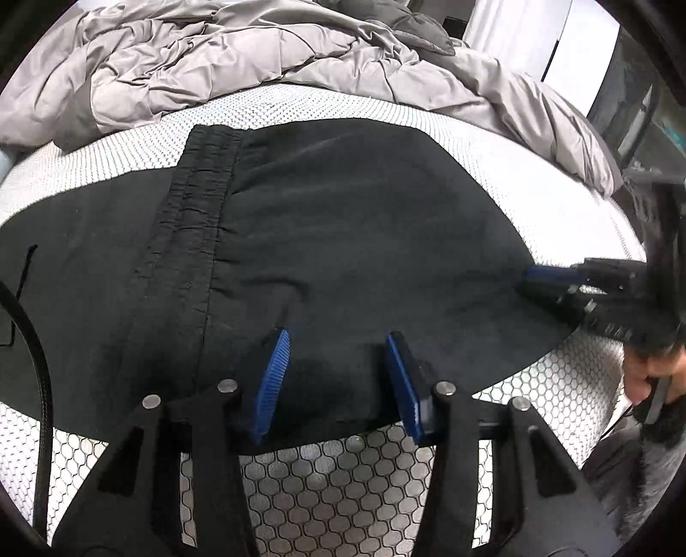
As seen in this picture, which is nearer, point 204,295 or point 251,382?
point 251,382

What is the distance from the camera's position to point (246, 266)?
0.149 meters

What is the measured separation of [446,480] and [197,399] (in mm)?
72

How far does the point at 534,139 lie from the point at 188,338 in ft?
2.392

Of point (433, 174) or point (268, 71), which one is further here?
point (268, 71)

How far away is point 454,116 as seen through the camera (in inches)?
18.28

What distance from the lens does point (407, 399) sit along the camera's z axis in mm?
79

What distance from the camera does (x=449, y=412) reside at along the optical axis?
64 millimetres

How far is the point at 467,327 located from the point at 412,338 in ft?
0.134

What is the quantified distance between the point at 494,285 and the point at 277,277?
0.493ft

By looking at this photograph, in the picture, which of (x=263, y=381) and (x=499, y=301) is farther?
(x=499, y=301)

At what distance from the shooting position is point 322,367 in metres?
0.125

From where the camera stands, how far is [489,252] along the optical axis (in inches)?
7.05

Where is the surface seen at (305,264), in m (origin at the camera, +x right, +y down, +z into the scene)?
(-0.017, -0.005, 0.154)

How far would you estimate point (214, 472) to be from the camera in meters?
0.043

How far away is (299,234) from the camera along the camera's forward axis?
0.165m

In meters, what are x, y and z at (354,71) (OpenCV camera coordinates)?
(0.040, -0.426, 0.442)
